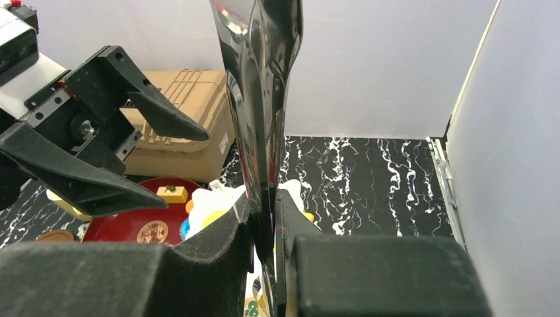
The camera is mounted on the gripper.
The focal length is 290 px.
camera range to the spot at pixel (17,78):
225 mm
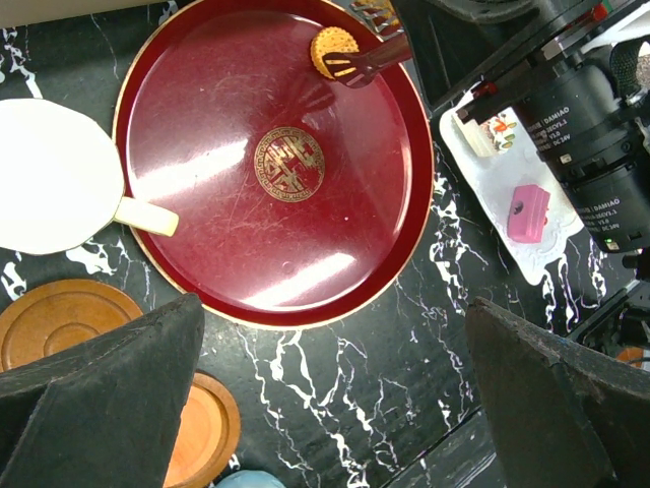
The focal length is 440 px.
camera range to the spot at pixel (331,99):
432 mm
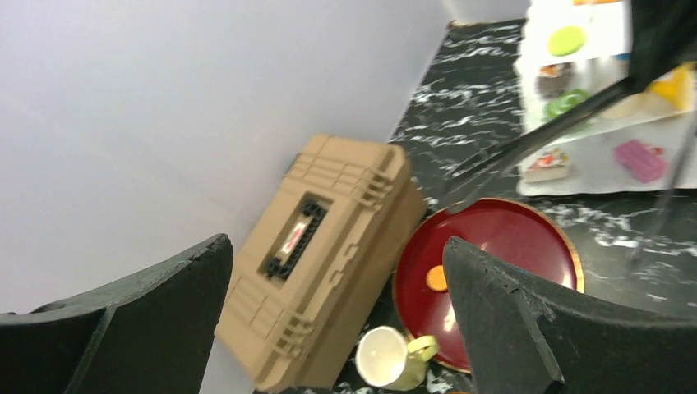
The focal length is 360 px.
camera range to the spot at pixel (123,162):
563 mm
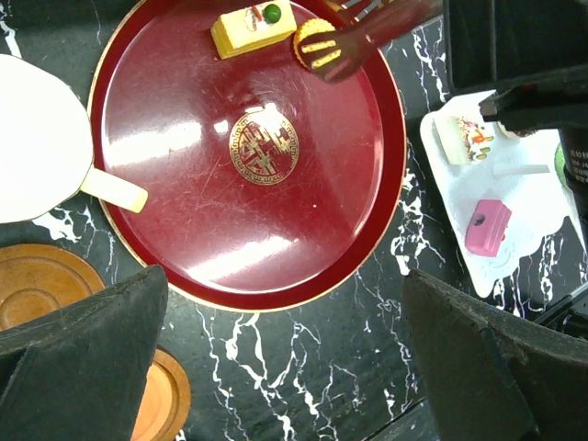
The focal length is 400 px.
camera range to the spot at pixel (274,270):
388 mm
